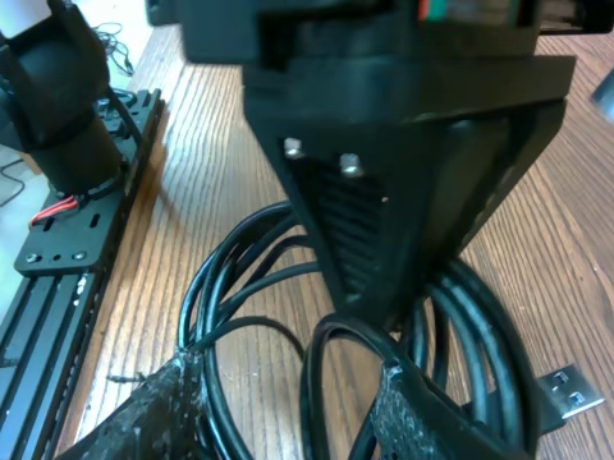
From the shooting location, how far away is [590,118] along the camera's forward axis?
0.399 m

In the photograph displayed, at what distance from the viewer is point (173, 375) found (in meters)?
0.080

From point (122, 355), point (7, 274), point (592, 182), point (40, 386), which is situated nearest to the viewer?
point (40, 386)

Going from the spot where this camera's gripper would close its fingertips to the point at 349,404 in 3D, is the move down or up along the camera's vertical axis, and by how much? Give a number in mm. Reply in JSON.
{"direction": "down", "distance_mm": 71}

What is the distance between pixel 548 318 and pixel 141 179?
35.4 cm

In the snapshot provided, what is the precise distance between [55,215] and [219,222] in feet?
0.447

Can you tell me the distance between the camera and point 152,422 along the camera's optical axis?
6.4 centimetres

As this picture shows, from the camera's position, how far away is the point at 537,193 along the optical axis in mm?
345

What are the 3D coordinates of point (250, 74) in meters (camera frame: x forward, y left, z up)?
(0.101, 0.014, 0.038)

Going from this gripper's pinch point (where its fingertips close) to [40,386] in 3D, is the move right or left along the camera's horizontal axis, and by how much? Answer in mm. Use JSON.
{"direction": "left", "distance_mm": 164}

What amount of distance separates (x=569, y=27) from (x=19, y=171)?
81.84 inches

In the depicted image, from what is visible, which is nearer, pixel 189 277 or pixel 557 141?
pixel 189 277

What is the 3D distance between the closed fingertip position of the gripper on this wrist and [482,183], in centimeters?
6.3

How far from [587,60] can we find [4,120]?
555 millimetres

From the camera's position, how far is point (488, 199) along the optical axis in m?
0.101

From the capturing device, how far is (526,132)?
93 millimetres

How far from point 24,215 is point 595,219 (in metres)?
1.790

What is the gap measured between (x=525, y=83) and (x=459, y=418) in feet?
0.204

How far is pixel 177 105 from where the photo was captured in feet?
1.552

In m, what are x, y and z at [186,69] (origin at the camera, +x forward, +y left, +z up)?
(0.523, 0.155, 0.205)

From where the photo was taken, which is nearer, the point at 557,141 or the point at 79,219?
the point at 79,219

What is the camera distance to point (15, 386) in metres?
0.257

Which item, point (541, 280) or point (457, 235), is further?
point (541, 280)

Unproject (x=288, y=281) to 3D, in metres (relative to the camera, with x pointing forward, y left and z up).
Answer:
(0.311, 0.014, -0.039)

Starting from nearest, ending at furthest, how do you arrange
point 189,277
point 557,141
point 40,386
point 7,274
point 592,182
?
point 40,386
point 189,277
point 592,182
point 557,141
point 7,274

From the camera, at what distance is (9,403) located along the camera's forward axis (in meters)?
0.250

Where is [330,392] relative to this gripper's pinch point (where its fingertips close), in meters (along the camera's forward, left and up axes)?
(0.163, -0.018, -0.067)
